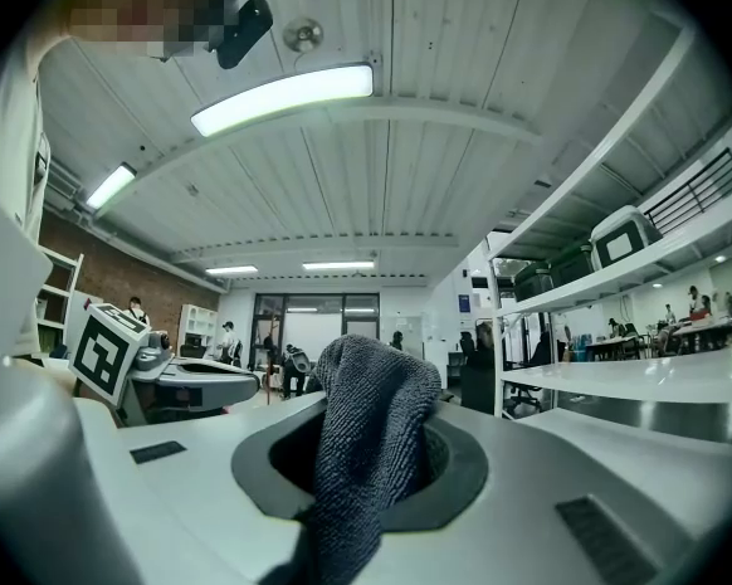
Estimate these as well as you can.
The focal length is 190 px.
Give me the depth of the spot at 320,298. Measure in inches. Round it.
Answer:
195
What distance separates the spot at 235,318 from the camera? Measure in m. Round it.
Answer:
4.62
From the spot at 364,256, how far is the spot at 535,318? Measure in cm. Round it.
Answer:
539
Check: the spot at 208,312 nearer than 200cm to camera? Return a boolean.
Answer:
false
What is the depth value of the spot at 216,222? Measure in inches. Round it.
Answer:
95
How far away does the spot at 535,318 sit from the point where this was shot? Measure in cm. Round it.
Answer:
461
